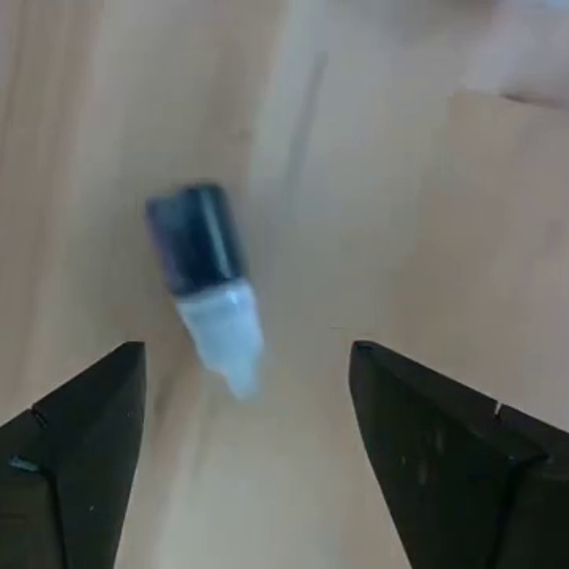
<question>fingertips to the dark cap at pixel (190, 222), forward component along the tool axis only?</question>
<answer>0.014 m</answer>
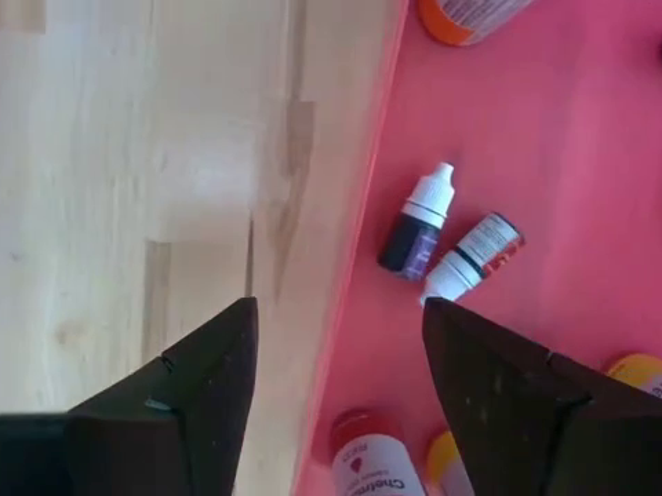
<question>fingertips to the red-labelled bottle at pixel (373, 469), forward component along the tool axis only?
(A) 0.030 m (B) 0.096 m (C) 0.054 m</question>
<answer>(A) 0.030 m</answer>
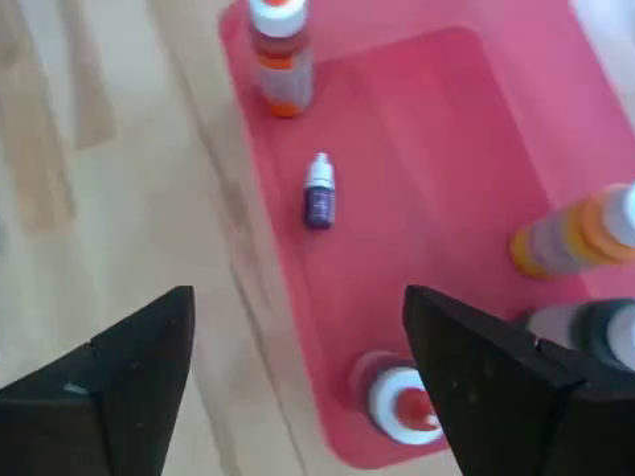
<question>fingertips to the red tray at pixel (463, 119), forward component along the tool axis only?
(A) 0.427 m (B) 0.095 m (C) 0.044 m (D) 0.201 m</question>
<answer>(D) 0.201 m</answer>
